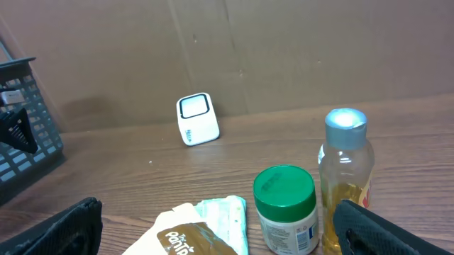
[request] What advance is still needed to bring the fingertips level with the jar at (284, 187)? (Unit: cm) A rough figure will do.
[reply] 12 cm
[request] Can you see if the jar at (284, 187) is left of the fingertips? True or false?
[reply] false
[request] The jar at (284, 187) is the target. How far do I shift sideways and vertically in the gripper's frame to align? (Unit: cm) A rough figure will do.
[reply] right 6 cm, down 9 cm
